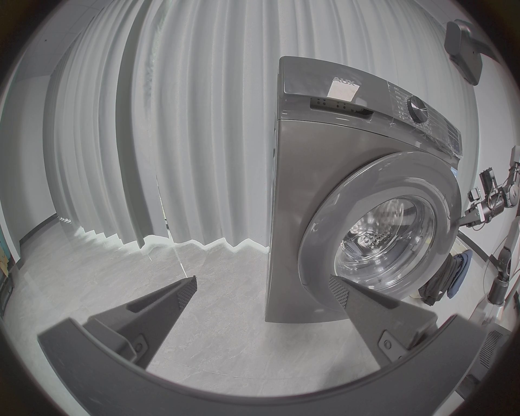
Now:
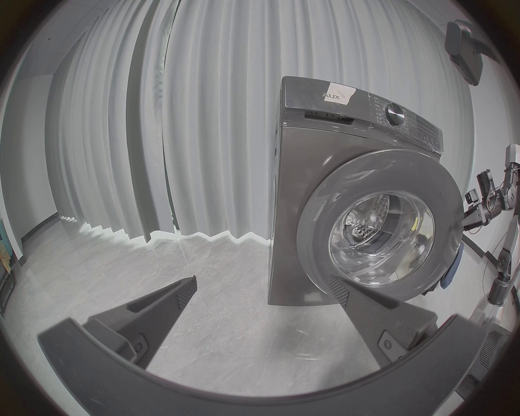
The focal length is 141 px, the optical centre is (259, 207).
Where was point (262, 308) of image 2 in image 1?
[258, 325]
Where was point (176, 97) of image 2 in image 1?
[167, 94]
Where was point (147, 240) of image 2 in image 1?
[140, 246]
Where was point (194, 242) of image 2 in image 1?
[188, 249]
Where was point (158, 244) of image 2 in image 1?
[153, 249]
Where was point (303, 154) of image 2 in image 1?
[308, 156]
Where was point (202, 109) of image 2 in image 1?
[195, 107]
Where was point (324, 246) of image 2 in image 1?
[330, 266]
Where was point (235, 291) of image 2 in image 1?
[230, 305]
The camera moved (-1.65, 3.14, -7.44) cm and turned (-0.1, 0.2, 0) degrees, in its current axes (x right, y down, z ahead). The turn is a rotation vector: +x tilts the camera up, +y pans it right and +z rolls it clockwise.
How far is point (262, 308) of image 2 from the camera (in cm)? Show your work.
Same point in image 1: (258, 325)
Lens distortion: too large to triangulate
Estimated depth ≈ 57.1 cm
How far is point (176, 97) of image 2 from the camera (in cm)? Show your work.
Same point in image 1: (167, 94)
Lens distortion: too large to triangulate
Estimated depth ≈ 67.4 cm
